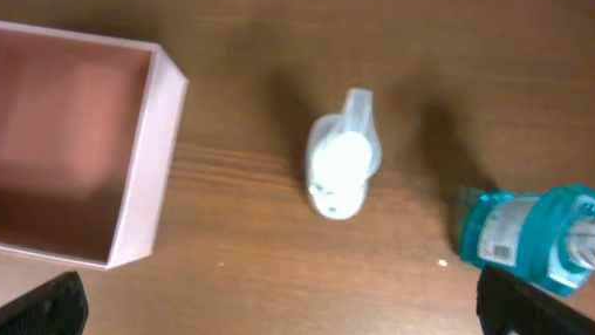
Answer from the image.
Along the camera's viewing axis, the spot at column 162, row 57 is 0.321 m out.
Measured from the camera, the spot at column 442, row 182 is 0.401 m away.
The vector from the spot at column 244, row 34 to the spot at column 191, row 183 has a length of 0.172 m.
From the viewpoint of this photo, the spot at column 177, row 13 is 0.412 m away.
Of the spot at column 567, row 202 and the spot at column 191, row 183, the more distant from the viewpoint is the spot at column 191, row 183.
